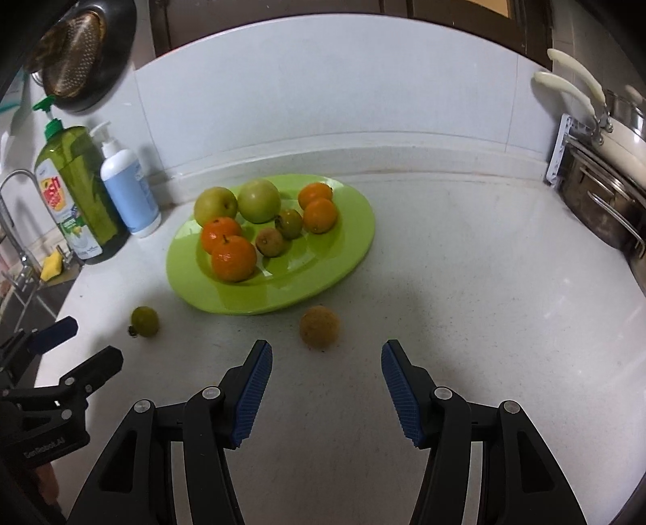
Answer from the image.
1. Estimate the distance that separates the small green fruit at (144, 320) and the green plate at (355, 238). (in mm) Answer in JSON.
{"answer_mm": 204}
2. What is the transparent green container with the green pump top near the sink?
It looks like a bottle of liquid soap.
3. The surface at (392, 301) — depth? (in mm) Answer in JSON.
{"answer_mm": 194}
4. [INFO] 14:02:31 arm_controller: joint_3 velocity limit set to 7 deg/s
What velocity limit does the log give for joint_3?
The log gives a velocity limit of 7 deg/s for joint_3.
5. Looking at this photo, what's the depth of the brown round fruit at (319, 326)? (in mm) Answer in JSON.
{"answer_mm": 159}
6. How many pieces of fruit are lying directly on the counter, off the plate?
Two.
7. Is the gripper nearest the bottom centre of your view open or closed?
It's open.
8. When you look at this photo, can you tell me which of the two, the green plate at (355, 238) or the surface at (492, 382), is positioned farther away from the camera that took it? Answer in JSON.
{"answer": "green plate at (355, 238)"}
